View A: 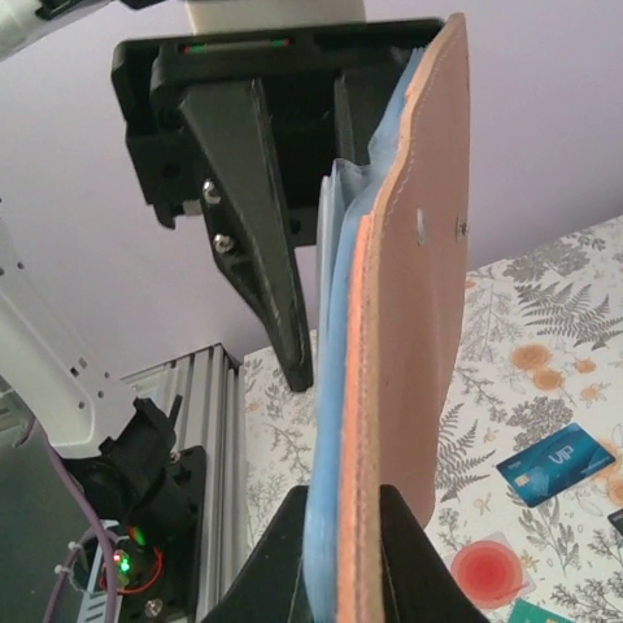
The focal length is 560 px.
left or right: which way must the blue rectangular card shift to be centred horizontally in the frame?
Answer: Left.
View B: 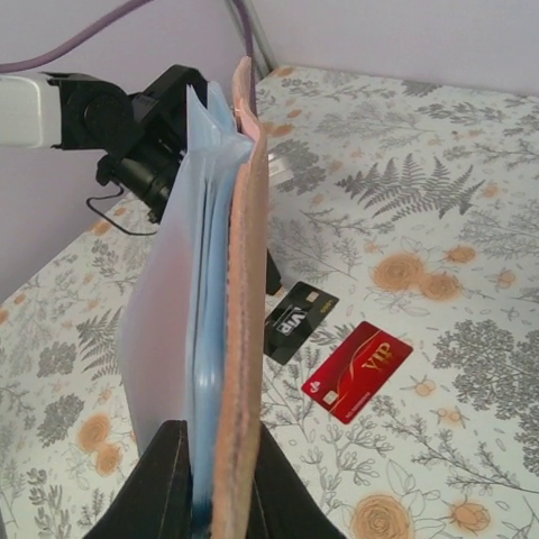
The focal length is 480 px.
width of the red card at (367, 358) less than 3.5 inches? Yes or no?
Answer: Yes.
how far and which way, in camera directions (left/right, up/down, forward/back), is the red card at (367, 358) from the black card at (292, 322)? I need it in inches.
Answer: Right: 2.1 inches / down: 1.0 inches / back: 2.4 inches.
